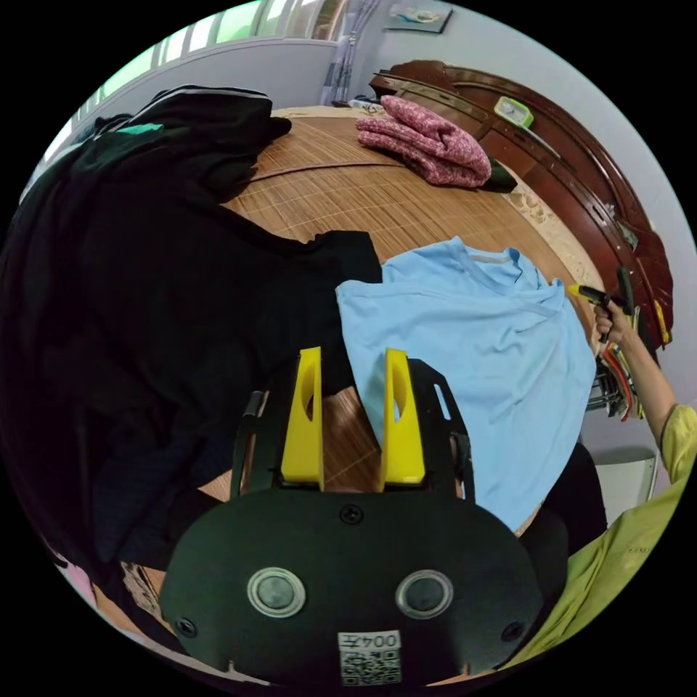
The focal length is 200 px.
Input: What is the depth value of the surface at (535,365)?
Output: approx. 26 cm
Input: What is the depth value of the surface at (440,317)?
Output: approx. 24 cm
Input: What is the depth value of the surface at (520,292)?
Output: approx. 31 cm
Input: What is the depth value of the surface at (344,444)?
Output: approx. 19 cm
Input: What is the depth value of the surface at (308,186)?
Output: approx. 30 cm
Input: What is the depth value of the surface at (241,266)?
Output: approx. 18 cm
